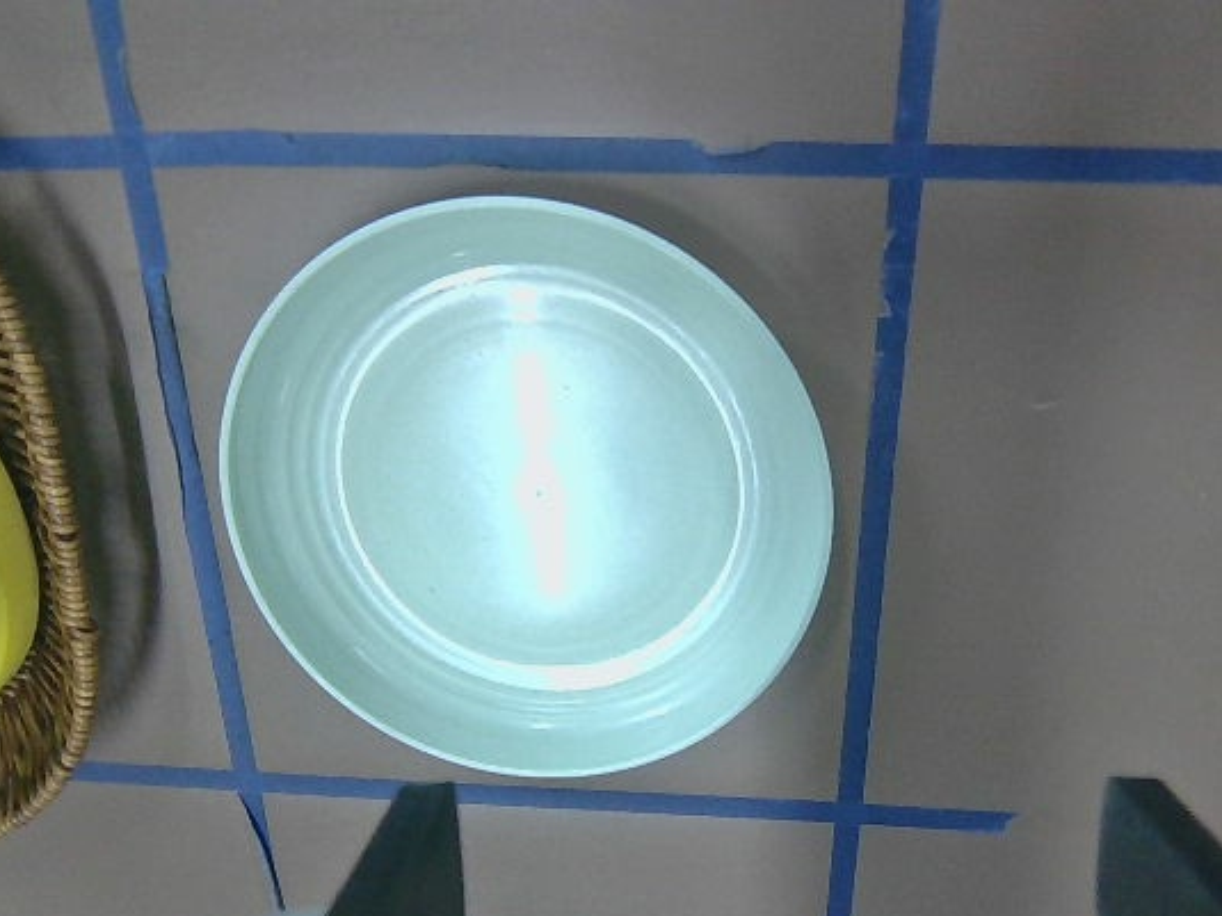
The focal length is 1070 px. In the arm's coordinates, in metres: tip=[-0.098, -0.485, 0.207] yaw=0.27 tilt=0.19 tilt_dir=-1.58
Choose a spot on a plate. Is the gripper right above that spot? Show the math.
Plate: at (528, 469)
Spot straight below the gripper: (780, 439)
Gap right in the picture ~ -0.084 m
Gap up in the picture ~ -0.014 m
Picture right, in the arm's axes = (cos(yaw), sin(yaw)) = (cos(0.27), sin(0.27)) = (0.964, 0.267)
Picture up, in the arm's axes = (-sin(yaw), cos(yaw)) = (-0.267, 0.964)
Move = gap right * picture right + gap up * picture up = -0.084 * (0.964, 0.267) + (-0.014) * (-0.267, 0.964) = (-0.077, -0.036) m
Target = tip + move = (-0.098, -0.485) + (-0.077, -0.036) = (-0.175, -0.521) m
Distance to move = sqrt((-0.077)**2 + (-0.036)**2) = 0.085 m
Lined up (within 0.02 m)? 0.085 >= 0.02, so no
